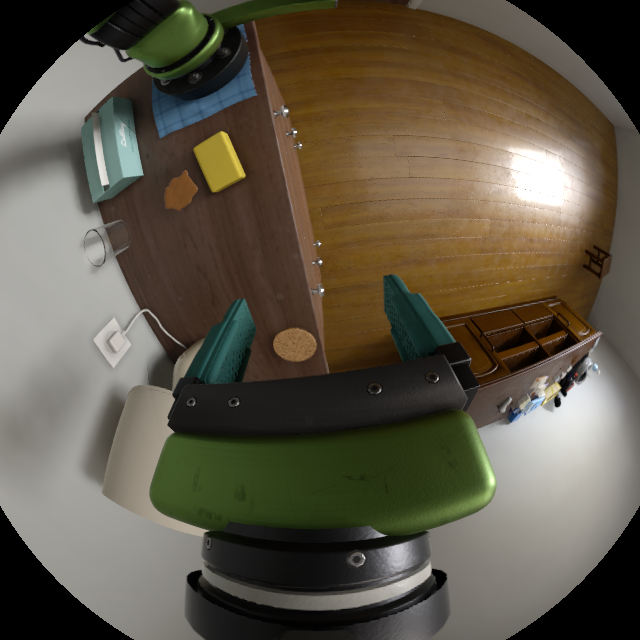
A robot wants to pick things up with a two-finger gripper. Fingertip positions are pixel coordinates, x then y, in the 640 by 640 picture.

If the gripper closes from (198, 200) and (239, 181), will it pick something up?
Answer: No

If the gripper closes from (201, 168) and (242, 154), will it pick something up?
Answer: Yes

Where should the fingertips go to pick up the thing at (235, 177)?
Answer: [[201, 172], [244, 152]]

